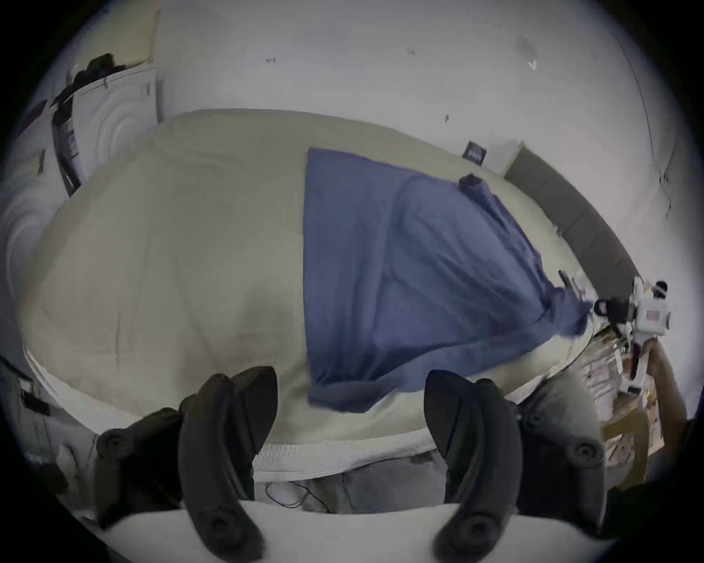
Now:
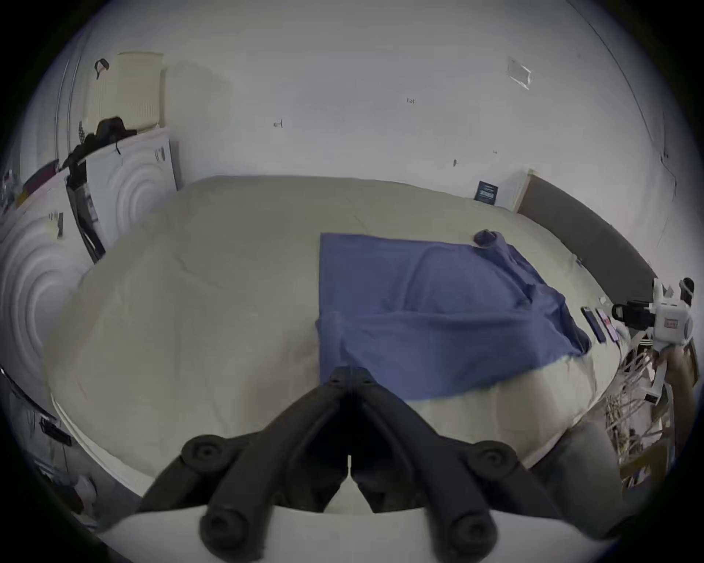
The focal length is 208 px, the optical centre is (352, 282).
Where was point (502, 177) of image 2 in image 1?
[493, 143]
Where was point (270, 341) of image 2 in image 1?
[250, 228]
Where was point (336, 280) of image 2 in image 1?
[322, 184]
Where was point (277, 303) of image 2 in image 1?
[260, 198]
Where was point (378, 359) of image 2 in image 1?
[364, 250]
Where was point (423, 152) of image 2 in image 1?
[417, 102]
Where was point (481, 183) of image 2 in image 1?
[470, 143]
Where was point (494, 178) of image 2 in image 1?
[484, 141]
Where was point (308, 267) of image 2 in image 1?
[294, 173]
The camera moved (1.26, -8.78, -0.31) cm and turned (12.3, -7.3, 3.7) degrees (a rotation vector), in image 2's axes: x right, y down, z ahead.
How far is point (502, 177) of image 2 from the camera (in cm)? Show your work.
Same point in image 1: (493, 143)
Lens distortion: too large to triangulate
Depth by eye ≈ 104.2 cm
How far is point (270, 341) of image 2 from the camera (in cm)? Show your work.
Same point in image 1: (250, 228)
Lens distortion: too large to triangulate
Depth by eye ≈ 26.4 cm
